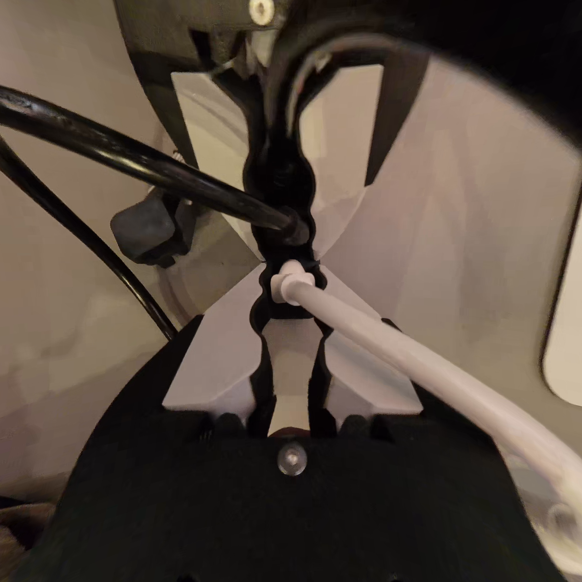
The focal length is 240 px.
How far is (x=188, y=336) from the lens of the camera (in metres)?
0.084

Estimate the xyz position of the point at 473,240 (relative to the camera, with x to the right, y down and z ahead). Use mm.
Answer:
(132, -36, 176)

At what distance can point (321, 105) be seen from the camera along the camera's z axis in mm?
83

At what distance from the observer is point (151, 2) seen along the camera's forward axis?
7.1cm

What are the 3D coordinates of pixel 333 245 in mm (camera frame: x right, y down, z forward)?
(32, -33, 180)

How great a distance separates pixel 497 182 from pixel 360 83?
15.7 centimetres

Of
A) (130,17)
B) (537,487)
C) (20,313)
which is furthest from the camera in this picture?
(20,313)

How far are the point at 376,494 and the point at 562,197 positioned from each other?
0.786ft

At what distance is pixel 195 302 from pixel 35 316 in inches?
5.01

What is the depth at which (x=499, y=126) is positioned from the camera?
0.171m

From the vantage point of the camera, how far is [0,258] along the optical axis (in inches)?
7.43

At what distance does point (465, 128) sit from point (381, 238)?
95mm

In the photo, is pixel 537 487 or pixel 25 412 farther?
pixel 25 412

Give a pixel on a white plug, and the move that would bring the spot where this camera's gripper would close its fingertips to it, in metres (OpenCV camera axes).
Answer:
(291, 279), offset (0.000, 0.009, -0.046)

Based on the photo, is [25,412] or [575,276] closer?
[575,276]

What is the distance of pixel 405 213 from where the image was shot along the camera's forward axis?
17.7 cm

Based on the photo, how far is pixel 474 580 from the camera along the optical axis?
0.036 m

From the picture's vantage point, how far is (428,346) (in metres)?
0.181
